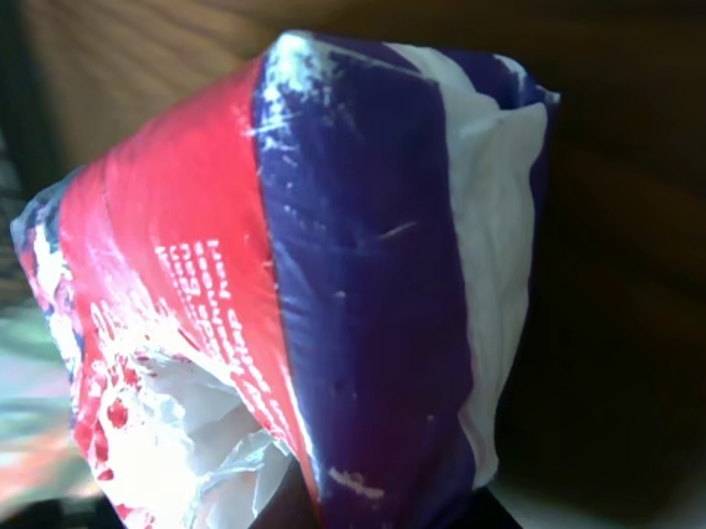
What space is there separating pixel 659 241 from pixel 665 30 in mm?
29

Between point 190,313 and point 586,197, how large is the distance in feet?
0.224

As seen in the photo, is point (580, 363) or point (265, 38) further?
point (265, 38)

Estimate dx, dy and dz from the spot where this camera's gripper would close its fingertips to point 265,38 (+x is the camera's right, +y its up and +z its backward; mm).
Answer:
(-26, 95, -34)

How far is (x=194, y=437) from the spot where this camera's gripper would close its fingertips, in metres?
0.041

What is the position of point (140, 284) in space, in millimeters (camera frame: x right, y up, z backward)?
(-43, -4, -97)

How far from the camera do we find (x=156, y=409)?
4.44 inches

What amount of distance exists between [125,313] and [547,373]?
93 millimetres

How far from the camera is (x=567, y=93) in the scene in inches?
2.83

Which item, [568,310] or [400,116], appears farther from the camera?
[568,310]

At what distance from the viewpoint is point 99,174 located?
107mm

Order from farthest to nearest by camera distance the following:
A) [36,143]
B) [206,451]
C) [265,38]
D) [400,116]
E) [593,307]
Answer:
[36,143]
[265,38]
[206,451]
[593,307]
[400,116]

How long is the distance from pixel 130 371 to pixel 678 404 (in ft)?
0.379

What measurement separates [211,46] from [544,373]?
0.137m

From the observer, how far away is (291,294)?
0.063 meters

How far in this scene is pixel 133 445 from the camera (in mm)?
121

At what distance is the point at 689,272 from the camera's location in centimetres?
6.7

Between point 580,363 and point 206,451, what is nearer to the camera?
point 580,363

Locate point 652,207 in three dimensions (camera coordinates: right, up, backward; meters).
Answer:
(0.044, 0.008, -0.068)

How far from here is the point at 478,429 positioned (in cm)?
6.9

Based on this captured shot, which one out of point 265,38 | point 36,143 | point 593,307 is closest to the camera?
point 593,307

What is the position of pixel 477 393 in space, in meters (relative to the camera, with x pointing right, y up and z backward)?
(0.018, -0.018, -0.068)

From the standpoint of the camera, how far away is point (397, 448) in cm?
6.4

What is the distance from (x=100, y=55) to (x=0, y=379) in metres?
0.916

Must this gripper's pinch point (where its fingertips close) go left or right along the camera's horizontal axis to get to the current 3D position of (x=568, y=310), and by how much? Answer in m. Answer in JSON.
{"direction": "right", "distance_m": 0.036}

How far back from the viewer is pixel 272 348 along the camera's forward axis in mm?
66

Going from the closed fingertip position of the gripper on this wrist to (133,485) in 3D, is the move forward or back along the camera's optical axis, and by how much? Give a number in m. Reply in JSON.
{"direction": "forward", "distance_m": 0.030}
